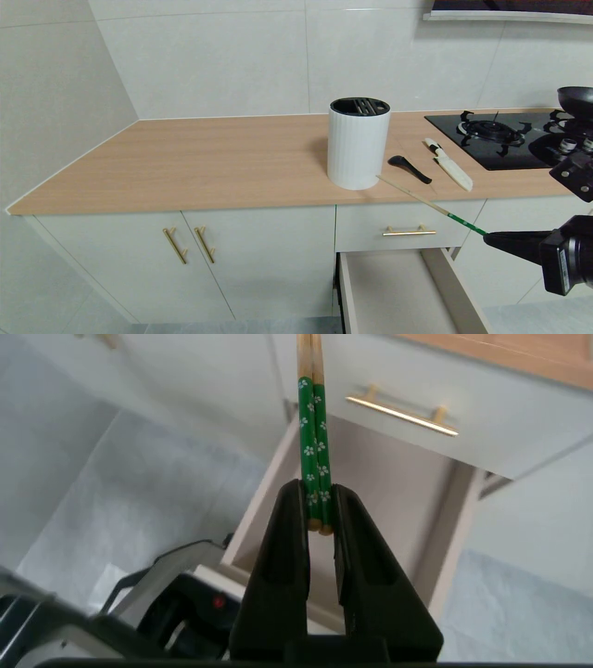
[request] depth from camera for the chopsticks at pixel [309, 455]
In cm, please. A rough figure will do.
[reply] 13 cm
[request] I'm trying to tell which is farther from the camera, the point at [231, 381] or the point at [362, 377].
[reply] The point at [231, 381]
[request] If you measured straight from the point at [422, 481] to the chopsticks at pixel [309, 455] with a ruler, what would you get, in cm? A rough figure will do.
[reply] 62 cm
[request] Can you tell if the point at [21, 450] is closer to the camera than the point at [422, 481]? Reply YES or NO.
[reply] NO
[request] Not the pixel distance, the real one: how far is the point at [362, 377] from the point at [52, 499], in cm? A rough figure will do.
[reply] 126 cm
[request] Which would the camera see as farther away: the point at [194, 639] or the point at [52, 499]?
[reply] The point at [52, 499]
[request] What's the 3D distance the point at [231, 381] to the point at [21, 450], in cm? A rough figure will do.
[reply] 86 cm
[request] What's the depth of the point at [196, 652] in this frame, in cm? A rough figure will do.
[reply] 83 cm
